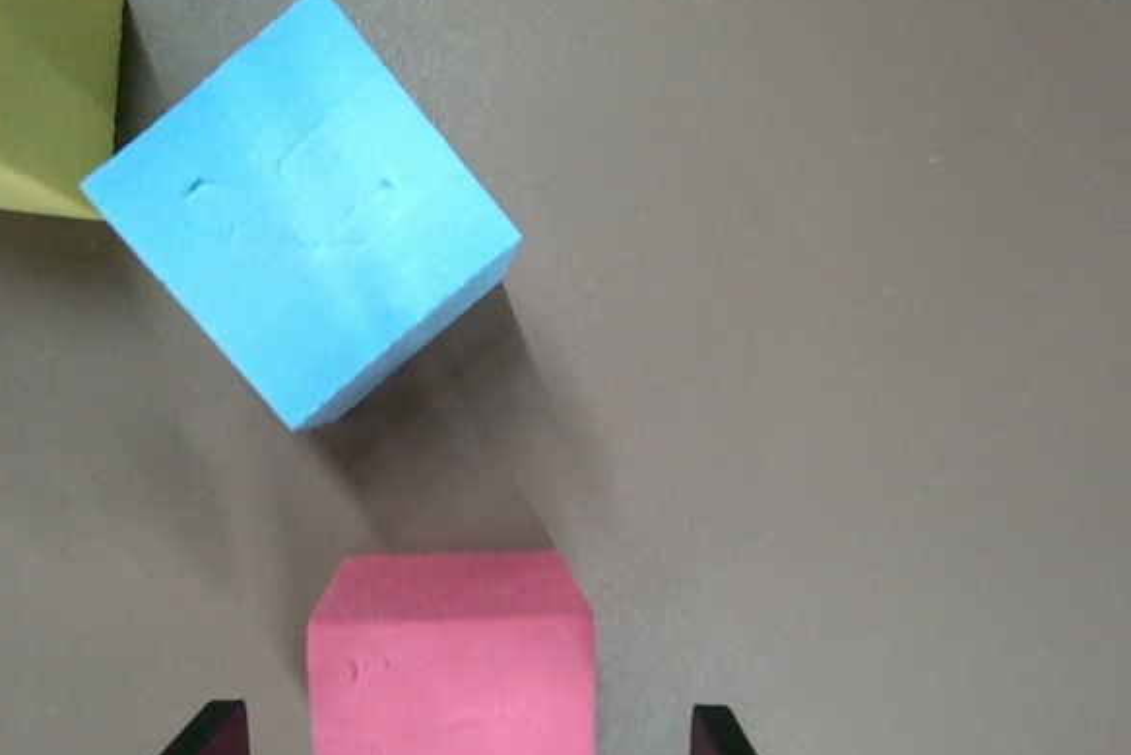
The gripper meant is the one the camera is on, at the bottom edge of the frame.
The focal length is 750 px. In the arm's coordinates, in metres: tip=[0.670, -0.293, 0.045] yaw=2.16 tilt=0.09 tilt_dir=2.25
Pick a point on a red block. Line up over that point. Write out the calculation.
Red block: at (452, 724)
Spot straight below the gripper: (469, 746)
Error right in the image ≈ -0.004 m
Error up in the image ≈ 0.009 m
Image right, in the arm's axes = (cos(yaw), sin(yaw)) = (cos(2.16), sin(2.16)) = (-0.556, 0.831)
Image up, in the arm's axes = (-sin(yaw), cos(yaw)) = (-0.831, -0.556)
Move = error right × image right + error up × image up = -0.004 × (-0.556, 0.831) + 0.009 × (-0.831, -0.556) = (-0.005, -0.008) m
Target = tip + move = (0.670, -0.293) + (-0.005, -0.008) = (0.665, -0.301) m
Distance to move = √((-0.005)² + (-0.008)²) = 0.009 m
Lined up to begin with (within 0.02 m)? 0.009 < 0.02, so yes
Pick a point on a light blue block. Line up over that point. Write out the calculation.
Light blue block: at (301, 202)
Spot straight below the gripper: (469, 746)
Error right in the image ≈ -0.030 m
Error up in the image ≈ 0.114 m
Image right, in the arm's axes = (cos(yaw), sin(yaw)) = (cos(2.16), sin(2.16)) = (-0.556, 0.831)
Image up, in the arm's axes = (-sin(yaw), cos(yaw)) = (-0.831, -0.556)
Move = error right × image right + error up × image up = -0.030 × (-0.556, 0.831) + 0.114 × (-0.831, -0.556) = (-0.078, -0.088) m
Target = tip + move = (0.670, -0.293) + (-0.078, -0.088) = (0.592, -0.381) m
Distance to move = √((-0.078)² + (-0.088)²) = 0.118 m
Lined up to begin with (within 0.02 m)? 0.118 ≥ 0.02, so no
